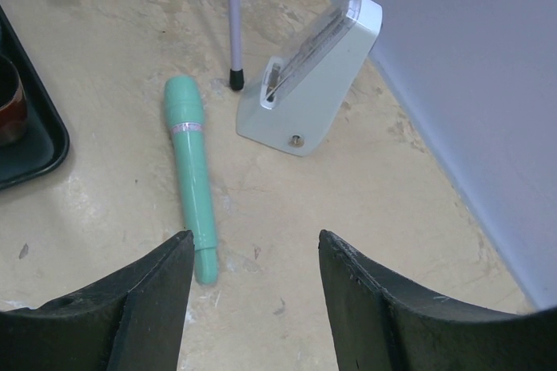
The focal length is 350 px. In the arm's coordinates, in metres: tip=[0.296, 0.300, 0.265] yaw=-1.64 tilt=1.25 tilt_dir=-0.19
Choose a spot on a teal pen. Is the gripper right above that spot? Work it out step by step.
Teal pen: pixel (183, 105)
Spot straight below the gripper: (173, 311)
Gap right in the picture ≈ -0.019 m, ignoring height (the point only appears right of the landing spot because of the viewpoint)
Gap up in the picture ≈ 0.213 m
Picture right, in the arm's axes = (cos(yaw), sin(yaw)) = (cos(-1.64), sin(-1.64)) = (-0.069, -0.998)
Picture up, in the arm's axes = (-sin(yaw), cos(yaw)) = (0.998, -0.069)
Move = gap right × picture right + gap up × picture up = -0.019 × (-0.069, -0.998) + 0.213 × (0.998, -0.069) = (0.214, 0.004) m
Goal = tip + move = (0.296, 0.300) + (0.214, 0.004) = (0.510, 0.304) m
Length of the move = √(0.214² + 0.004²) = 0.214 m
Lined up (within 0.02 m)? 0.214 ≥ 0.02, so no
